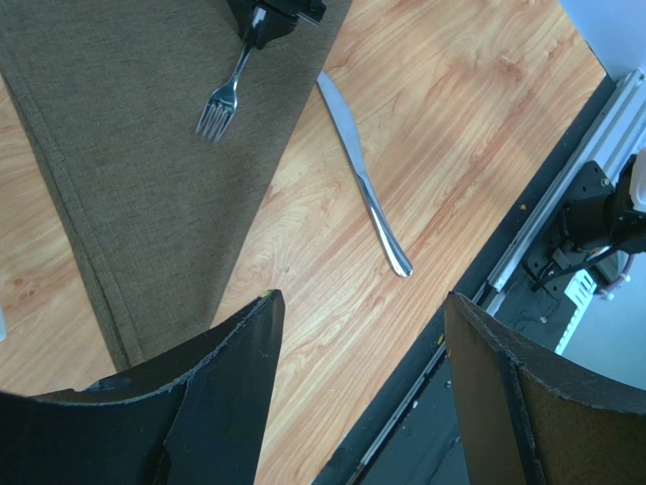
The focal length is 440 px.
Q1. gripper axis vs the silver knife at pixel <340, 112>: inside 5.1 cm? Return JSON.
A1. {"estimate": false}

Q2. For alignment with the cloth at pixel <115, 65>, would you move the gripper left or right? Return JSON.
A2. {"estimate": "left"}

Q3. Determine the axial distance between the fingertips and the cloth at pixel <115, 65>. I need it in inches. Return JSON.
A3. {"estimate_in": 10}

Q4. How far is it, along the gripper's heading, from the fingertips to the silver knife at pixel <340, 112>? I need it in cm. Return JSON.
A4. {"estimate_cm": 30}

